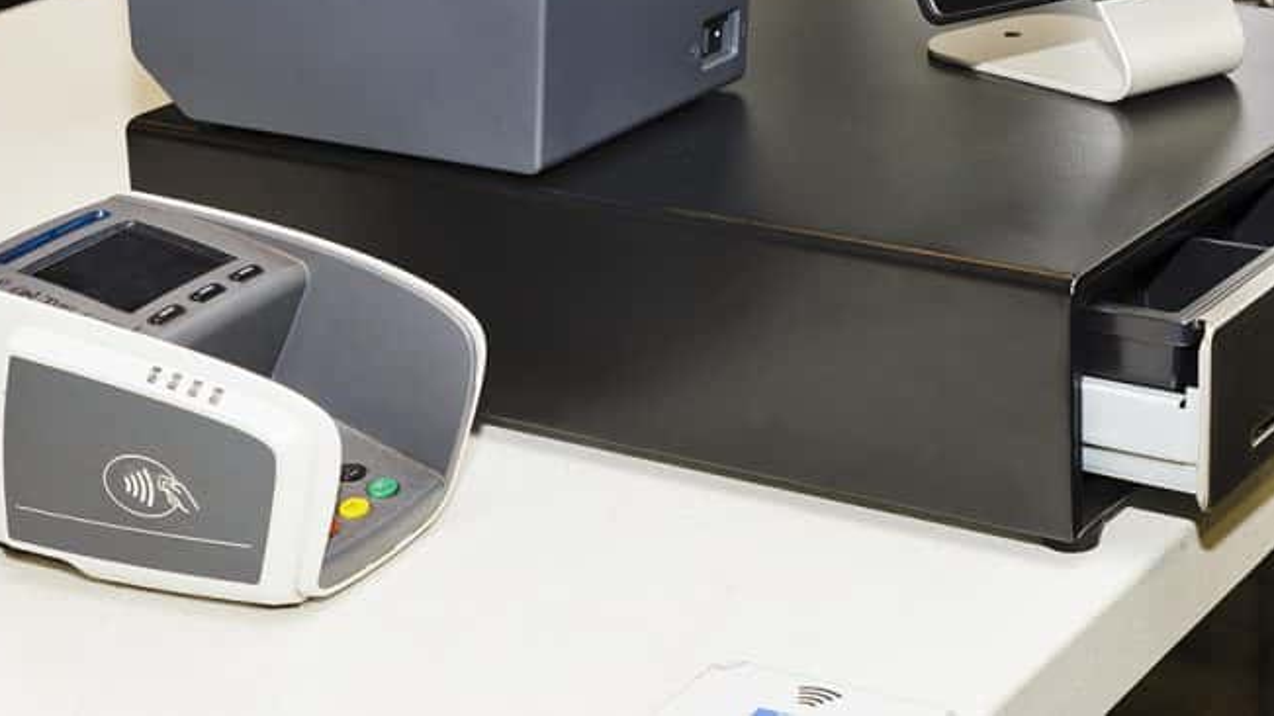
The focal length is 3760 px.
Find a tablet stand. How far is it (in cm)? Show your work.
Pixel: (1108, 44)
Endpoints: (932, 55), (1239, 32)
Size in the image = √((1239 − 932)² + (55 − 32)²) = 308 px
Real size ≈ 13.5 cm
Depth = focal length × real size ÷ size in the image = 3760 × 13.5 ÷ 308 = 164.8 cm
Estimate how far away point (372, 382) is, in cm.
151.7
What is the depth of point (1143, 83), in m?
1.620
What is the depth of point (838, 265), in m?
1.469
